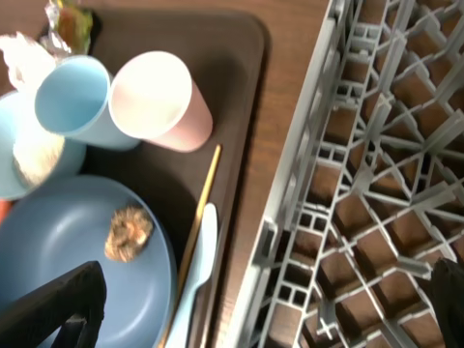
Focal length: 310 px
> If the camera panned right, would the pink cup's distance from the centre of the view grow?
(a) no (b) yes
b
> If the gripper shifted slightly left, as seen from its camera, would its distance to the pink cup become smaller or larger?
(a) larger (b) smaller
b
